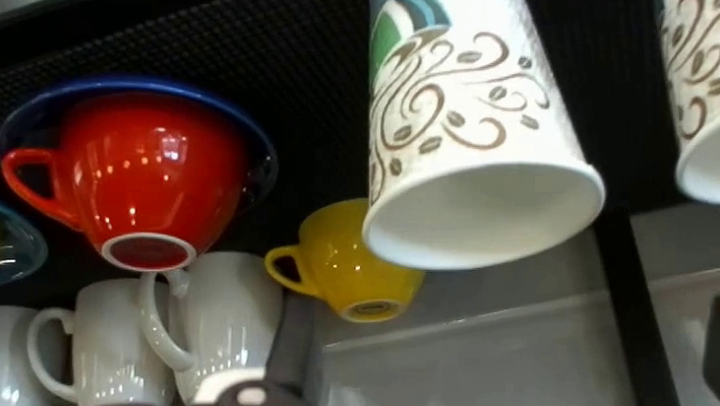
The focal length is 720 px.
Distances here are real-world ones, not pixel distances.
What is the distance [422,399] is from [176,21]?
0.33 m

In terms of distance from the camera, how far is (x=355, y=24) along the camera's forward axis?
1.065 ft

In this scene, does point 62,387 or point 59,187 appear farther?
point 62,387

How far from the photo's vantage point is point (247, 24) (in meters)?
0.32

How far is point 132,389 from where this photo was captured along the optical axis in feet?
1.73

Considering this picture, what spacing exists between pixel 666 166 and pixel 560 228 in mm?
230

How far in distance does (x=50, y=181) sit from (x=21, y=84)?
1.90 inches

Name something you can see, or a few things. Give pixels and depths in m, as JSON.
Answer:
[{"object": "red cup", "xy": [162, 164], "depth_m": 0.339}]

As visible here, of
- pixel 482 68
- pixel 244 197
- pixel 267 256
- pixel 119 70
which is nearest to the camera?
pixel 482 68

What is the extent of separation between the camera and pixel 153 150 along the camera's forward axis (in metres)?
0.34

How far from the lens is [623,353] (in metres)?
0.50

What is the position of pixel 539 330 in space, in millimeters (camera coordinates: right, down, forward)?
(132, 94, 523)

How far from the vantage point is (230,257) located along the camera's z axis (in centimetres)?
52.0

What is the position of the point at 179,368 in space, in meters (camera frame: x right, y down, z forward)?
(-0.125, 0.114, 0.499)

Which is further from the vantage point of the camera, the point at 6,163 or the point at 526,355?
the point at 526,355

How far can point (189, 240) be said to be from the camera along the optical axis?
35.2 cm

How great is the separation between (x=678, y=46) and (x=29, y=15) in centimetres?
25.6

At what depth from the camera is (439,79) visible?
24.5 centimetres
